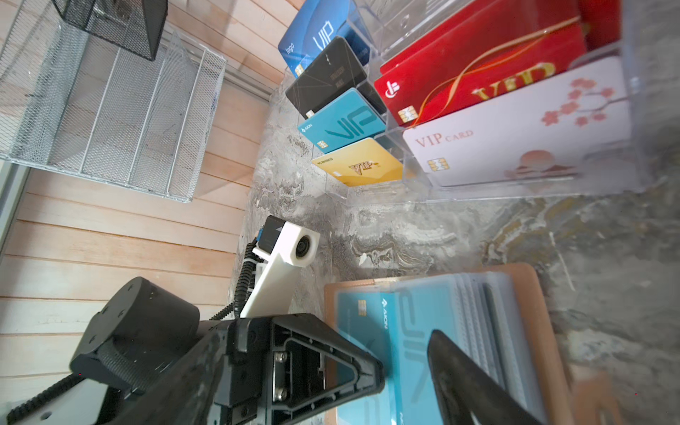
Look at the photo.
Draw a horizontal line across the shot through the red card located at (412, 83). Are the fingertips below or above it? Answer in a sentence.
In the shot, the fingertips are below the red card located at (412, 83).
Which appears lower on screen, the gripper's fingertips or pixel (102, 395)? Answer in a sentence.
Pixel (102, 395) is lower in the picture.
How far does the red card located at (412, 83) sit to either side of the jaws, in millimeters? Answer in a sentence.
Seen from the wrist camera, the red card located at (412, 83) is offset from the fingertips by 51 mm to the right.
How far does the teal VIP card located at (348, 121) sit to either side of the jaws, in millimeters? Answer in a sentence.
Seen from the wrist camera, the teal VIP card located at (348, 121) is offset from the fingertips by 21 mm to the right.
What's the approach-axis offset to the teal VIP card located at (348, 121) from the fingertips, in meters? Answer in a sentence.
The teal VIP card located at (348, 121) lies ahead of the gripper tips, along the gripper axis, by 0.133 m.
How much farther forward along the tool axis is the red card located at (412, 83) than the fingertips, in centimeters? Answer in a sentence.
Looking down the gripper's axis, the fingertips are behind the red card located at (412, 83) by 8.5 cm.
